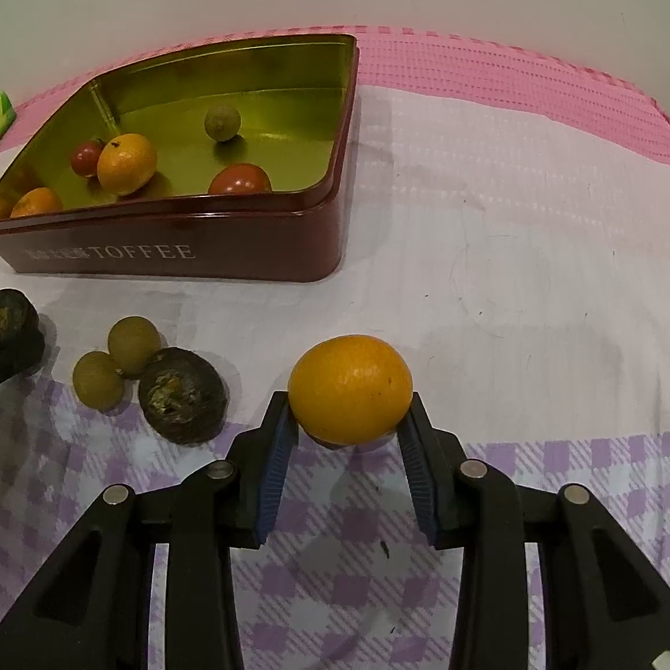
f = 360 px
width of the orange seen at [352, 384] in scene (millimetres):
37
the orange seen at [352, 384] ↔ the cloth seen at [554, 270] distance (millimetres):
128
